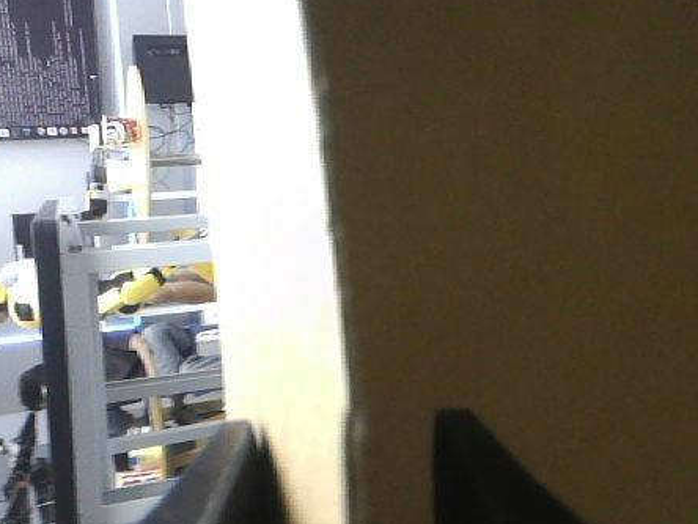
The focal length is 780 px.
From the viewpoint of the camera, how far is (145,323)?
447.2cm

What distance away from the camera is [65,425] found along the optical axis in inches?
67.38

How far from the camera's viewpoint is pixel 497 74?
0.415 feet

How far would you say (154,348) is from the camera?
4318 mm

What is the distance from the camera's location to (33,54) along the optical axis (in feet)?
17.279

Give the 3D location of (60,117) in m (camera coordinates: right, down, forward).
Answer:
(-1.988, -0.998, 5.373)

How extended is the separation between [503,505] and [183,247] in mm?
1620

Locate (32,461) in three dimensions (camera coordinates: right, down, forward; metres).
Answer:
(-0.997, 0.630, 2.450)

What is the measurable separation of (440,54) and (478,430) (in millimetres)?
58

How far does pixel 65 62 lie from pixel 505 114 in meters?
5.719

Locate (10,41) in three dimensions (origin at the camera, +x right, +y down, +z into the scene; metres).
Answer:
(-2.257, -1.468, 5.210)

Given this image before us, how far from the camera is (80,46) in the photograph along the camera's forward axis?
17.537 ft

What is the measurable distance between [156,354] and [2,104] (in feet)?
7.371

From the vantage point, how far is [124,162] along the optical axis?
11.648ft

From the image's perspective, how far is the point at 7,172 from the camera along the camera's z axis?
17.583 ft

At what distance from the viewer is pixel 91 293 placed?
1755 millimetres
